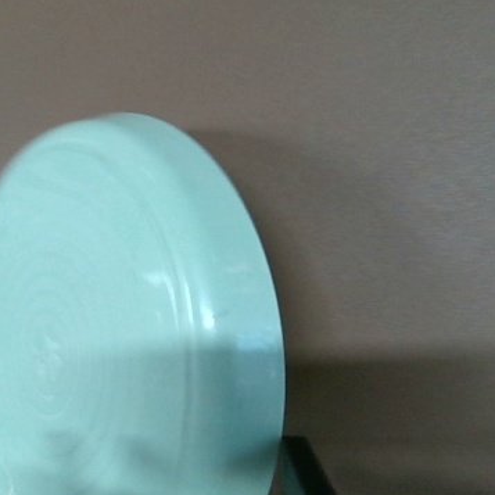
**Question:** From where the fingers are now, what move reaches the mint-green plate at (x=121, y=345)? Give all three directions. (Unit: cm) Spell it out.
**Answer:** Left by one centimetre / up by three centimetres / forward by one centimetre.

